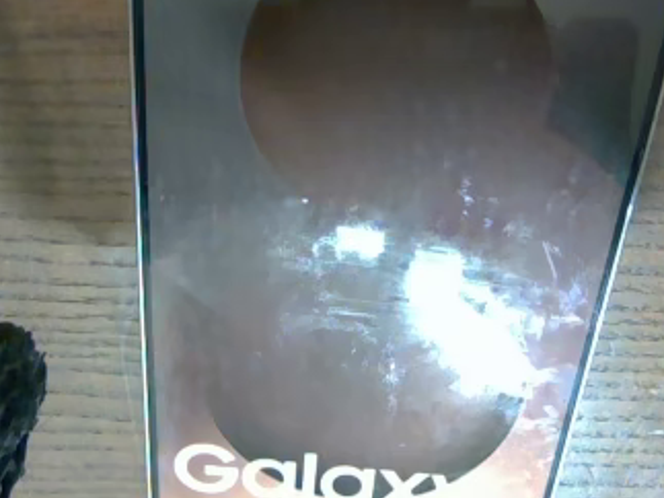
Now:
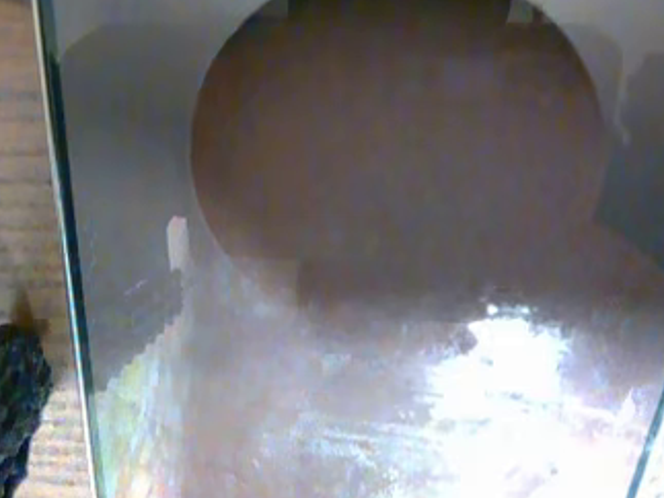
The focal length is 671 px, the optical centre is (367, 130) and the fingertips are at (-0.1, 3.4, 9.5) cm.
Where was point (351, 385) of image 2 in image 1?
[357, 268]
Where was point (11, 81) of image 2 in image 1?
[96, 22]
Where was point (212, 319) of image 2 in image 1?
[249, 213]
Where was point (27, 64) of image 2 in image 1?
[111, 10]
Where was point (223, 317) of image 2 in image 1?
[257, 211]
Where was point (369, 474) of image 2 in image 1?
[370, 348]
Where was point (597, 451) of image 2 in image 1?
[553, 323]
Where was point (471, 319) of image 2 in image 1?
[453, 212]
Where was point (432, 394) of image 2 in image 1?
[422, 275]
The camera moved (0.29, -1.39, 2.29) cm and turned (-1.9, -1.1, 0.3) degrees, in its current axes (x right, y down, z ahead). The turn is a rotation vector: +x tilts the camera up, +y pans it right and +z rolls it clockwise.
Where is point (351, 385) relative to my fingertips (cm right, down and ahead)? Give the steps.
Match in image 1: (357, 268)
Lens distortion: small
Corrected for the turn = (357, 268) rotated by (1.9, 1.1, -0.3) degrees = (371, 245)
Disparity in y = 245 - 385 = -140 px
Pixels from centre = 245 - 130 = 115 px
Depth = (focal length * move down - pixels from centre * move ahead) / disparity = (671 * (-1.39) - 115 * 2.29) / (-140) = (-932.69 - 263.35) / (-140) = -1196.04 / (-140) = 8.5 cm
Right of the camera = (x - centre x) * depth / focal length = (351 - 367) * 8.5 / 671 = -0.2 cm
Down from the camera = (y - centre y) * depth / focal length = (385 - 130) * 8.5 / 671 = 3.2 cm
From the fingertips = (right, down, depth) - fingertips = (-0.2, 3.2, 8.5) - (-0.1, 3.4, 9.5) = (-0.1, -0.2, -1.0) cm
Would the fingertips close on that exact spot? yes
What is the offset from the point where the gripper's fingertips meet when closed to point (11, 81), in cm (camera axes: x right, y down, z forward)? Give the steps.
Match in image 1: (96, 22)
Lens distortion: small
Corrected for the turn = (96, 22) rotated by (1.9, 1.1, -0.3) degrees = (109, 1)
Disparity in x = 109 - 11 = 98 px
Pixels from centre = 109 - 367 = -258 px
Depth = (focal length * move right - pixels from centre * move ahead) / disparity = (671 * 0.29 - (-258) * 2.29) / 98 = (194.59 - (-590.82)) / 98 = 785.41 / 98 = 8.0 cm
Right of the camera = (x - centre x) * depth / focal length = (11 - 367) * 8.0 / 671 = -4.2 cm
Down from the camera = (y - centre y) * depth / focal length = (81 - 130) * 8.0 / 671 = -0.6 cm
From the fingertips = (right, down, depth) - fingertips = (-4.2, -0.6, 8.0) - (-0.1, 3.4, 9.5) = (-4.1, -4.0, -1.5) cm
Would the fingertips close on that exact spot? no
